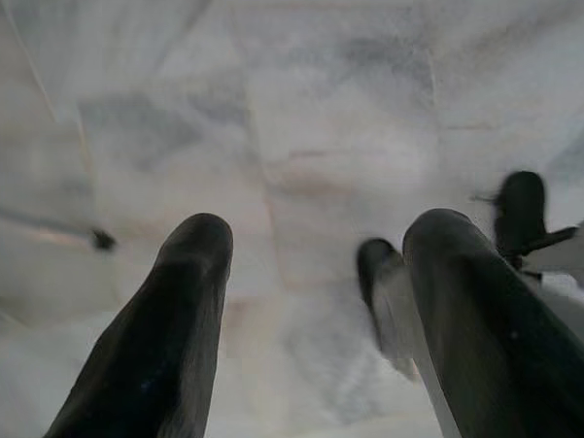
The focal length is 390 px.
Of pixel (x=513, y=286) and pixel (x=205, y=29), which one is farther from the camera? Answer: Pixel (x=205, y=29)
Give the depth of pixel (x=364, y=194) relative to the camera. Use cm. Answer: Roughly 57.8 centimeters
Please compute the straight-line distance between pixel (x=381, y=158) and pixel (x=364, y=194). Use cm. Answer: Roughly 5.8 centimeters
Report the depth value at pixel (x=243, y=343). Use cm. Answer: Roughly 59.5 centimeters
